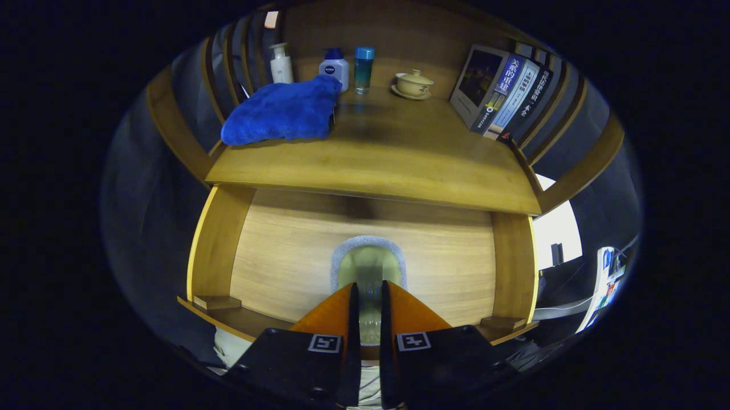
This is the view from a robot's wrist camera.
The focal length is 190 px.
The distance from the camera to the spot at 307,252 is 0.286 m.
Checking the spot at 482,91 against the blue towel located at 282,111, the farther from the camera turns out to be the spot at 482,91.
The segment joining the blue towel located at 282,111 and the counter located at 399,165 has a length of 0.174 m.
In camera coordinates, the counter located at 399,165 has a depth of 0.229 m.
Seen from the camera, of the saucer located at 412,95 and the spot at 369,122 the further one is the saucer located at 412,95.
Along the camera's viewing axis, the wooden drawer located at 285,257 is 0.278 m out.
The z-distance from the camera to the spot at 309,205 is 0.320 m.
